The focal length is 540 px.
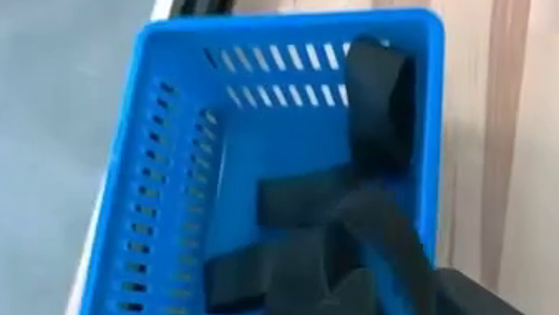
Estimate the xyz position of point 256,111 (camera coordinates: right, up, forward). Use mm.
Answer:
(-9, 20, 242)

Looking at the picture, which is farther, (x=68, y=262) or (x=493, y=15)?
(x=68, y=262)

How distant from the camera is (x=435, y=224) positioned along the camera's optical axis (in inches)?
6.06

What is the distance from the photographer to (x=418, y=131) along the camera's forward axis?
17.7cm

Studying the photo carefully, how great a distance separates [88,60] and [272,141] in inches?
53.99

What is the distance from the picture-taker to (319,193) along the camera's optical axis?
0.208 meters

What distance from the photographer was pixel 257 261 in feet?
0.675

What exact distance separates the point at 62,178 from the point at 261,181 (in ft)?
4.222

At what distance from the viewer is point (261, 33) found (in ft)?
0.654

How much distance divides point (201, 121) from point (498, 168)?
4.91 inches

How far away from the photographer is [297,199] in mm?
211

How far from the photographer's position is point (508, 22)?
22.6 centimetres

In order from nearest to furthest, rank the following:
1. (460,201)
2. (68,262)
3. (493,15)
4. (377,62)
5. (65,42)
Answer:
(377,62) < (460,201) < (493,15) < (68,262) < (65,42)

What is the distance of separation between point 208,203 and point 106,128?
1.237 meters

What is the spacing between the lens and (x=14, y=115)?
1527 mm

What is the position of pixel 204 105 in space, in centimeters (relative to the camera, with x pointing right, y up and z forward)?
(-3.0, 2.2, 23.7)

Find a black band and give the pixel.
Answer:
[382, 297]

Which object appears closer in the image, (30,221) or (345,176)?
(345,176)
